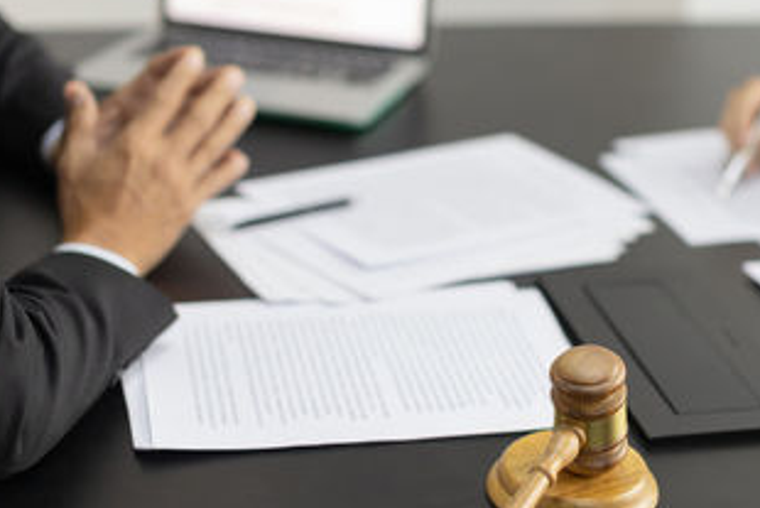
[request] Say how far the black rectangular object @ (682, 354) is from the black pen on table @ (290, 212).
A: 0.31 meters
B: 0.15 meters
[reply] A: 0.31 meters
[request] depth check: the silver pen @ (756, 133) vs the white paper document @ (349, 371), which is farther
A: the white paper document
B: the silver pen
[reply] B: the silver pen
